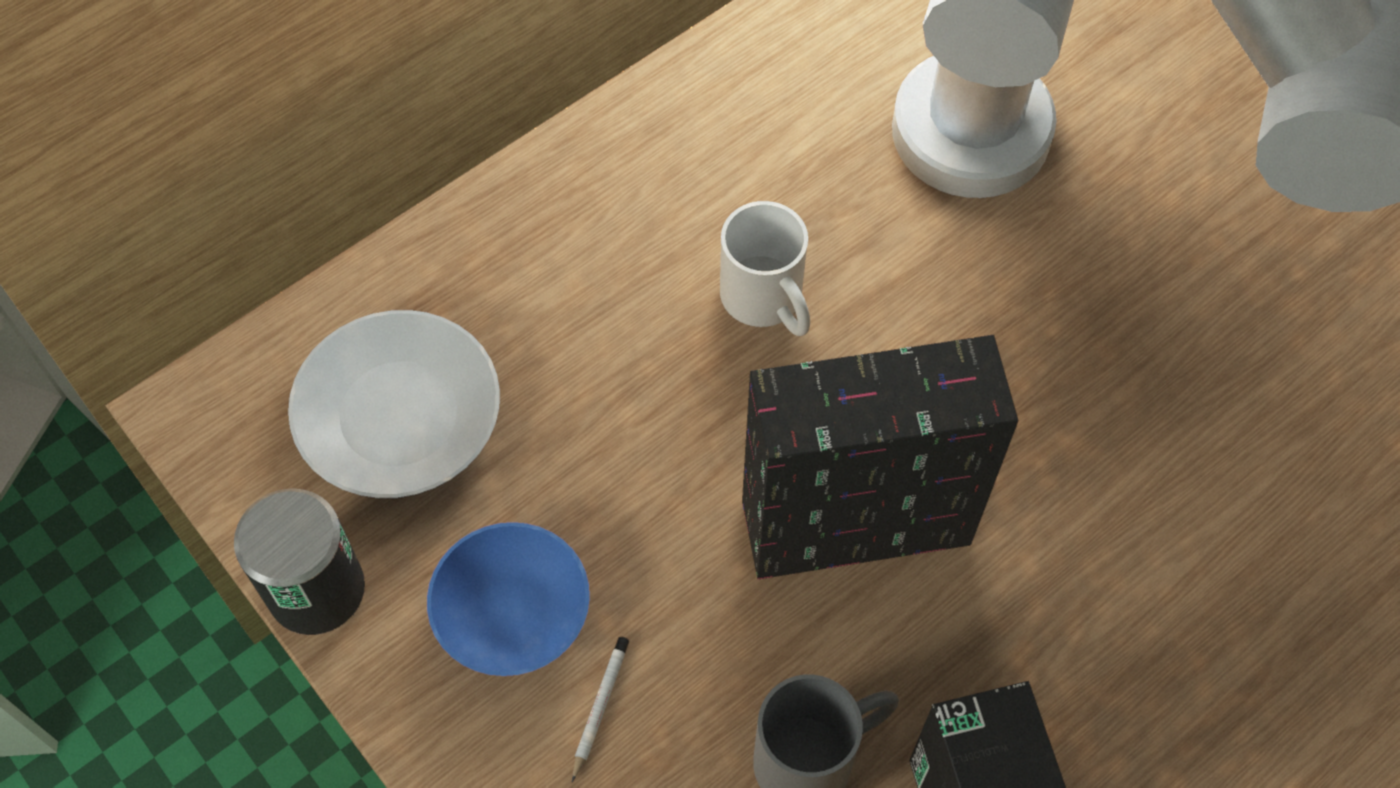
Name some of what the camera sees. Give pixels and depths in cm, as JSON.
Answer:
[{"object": "bowl", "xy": [508, 599], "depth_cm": 127.9}, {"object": "pen", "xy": [600, 704], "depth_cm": 123.7}]

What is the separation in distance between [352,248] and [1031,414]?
22.69 inches

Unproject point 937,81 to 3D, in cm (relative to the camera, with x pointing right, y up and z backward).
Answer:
(19.6, 25.8, -140.3)

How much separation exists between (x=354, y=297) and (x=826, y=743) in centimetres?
53.1

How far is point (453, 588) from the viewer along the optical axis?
1.27m

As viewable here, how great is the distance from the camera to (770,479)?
3.699 ft

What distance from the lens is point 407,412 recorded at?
4.432ft

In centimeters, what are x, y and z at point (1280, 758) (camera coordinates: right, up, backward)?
(42.0, -26.3, -123.0)

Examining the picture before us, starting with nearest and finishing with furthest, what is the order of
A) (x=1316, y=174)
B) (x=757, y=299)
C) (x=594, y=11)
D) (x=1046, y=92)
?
1. (x=1316, y=174)
2. (x=757, y=299)
3. (x=1046, y=92)
4. (x=594, y=11)

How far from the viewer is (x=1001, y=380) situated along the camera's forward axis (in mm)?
1124

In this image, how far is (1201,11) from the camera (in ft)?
5.06

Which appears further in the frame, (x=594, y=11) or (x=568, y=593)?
(x=594, y=11)

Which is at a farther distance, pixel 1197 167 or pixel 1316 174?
pixel 1197 167

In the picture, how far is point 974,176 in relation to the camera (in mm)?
1421

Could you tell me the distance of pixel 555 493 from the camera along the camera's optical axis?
52.11 inches

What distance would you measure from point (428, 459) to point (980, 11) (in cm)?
54.1

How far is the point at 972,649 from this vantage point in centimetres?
126.7

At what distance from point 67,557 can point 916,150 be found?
133.6cm
